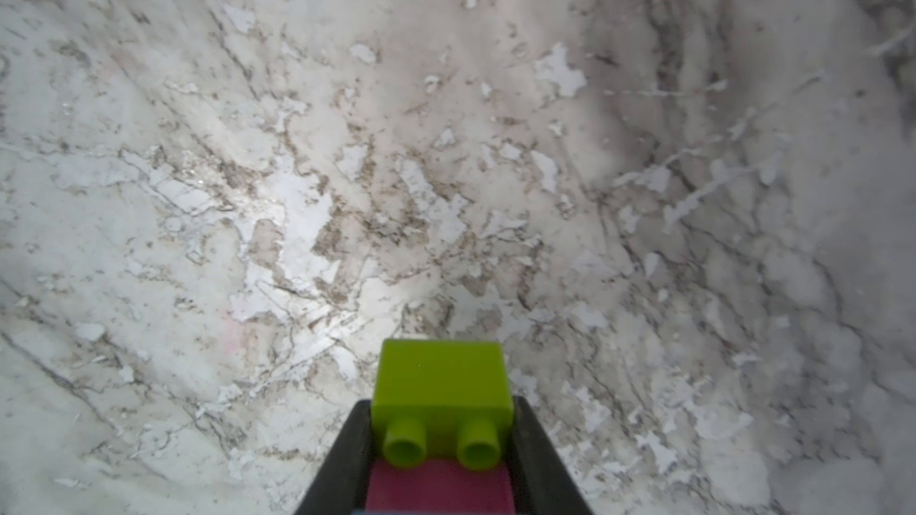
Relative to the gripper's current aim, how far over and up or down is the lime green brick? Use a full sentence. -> For the TCP to aim directly at the lime green brick, the required in-plane correction is 0.002 m to the right and 0.018 m up.
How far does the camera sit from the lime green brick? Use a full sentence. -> In camera coordinates, the lime green brick has a depth of 0.079 m.
